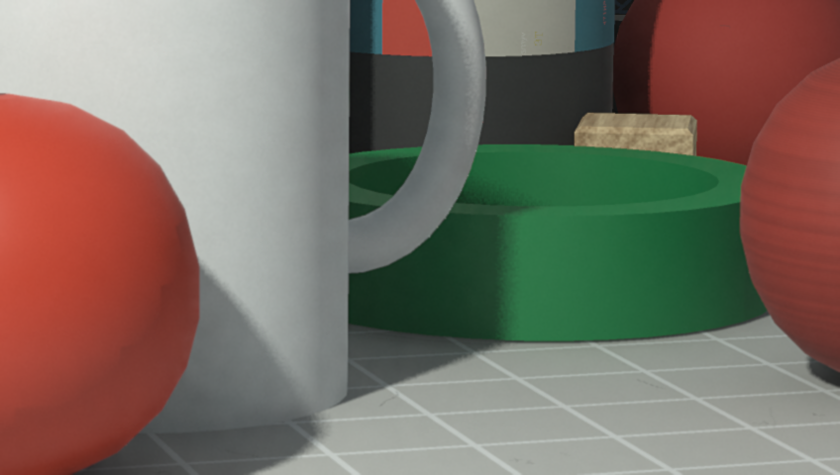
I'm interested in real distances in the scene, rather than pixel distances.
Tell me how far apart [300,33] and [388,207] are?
0.064m

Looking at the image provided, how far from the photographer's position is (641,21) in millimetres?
819

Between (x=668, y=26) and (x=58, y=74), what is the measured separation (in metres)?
0.284

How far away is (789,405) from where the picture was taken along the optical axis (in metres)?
0.588

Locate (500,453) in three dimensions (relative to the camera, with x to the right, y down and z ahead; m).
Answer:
(0.013, 0.035, 0.549)

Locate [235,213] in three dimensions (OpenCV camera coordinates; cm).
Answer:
(-3.1, -0.4, 56.0)

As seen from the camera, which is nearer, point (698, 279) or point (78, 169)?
point (78, 169)

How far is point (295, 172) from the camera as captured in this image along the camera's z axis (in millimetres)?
567

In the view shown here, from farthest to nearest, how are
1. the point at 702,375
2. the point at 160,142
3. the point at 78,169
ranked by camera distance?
the point at 702,375 > the point at 160,142 > the point at 78,169

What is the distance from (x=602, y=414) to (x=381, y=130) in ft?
0.651

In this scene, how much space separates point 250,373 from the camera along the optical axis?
0.566 m

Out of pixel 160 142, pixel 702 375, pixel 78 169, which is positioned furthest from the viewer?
pixel 702 375

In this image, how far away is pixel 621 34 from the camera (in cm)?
82.7

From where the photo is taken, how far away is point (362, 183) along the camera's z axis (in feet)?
2.302

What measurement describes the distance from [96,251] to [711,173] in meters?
0.224

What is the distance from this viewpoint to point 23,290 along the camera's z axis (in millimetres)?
493

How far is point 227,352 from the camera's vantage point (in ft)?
1.847

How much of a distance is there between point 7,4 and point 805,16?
11.79 inches

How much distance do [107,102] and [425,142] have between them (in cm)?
8.9

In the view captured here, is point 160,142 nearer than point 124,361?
No

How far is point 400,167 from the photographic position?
71.3 cm

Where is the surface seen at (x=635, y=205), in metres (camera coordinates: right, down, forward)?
(0.041, -0.006, 0.651)
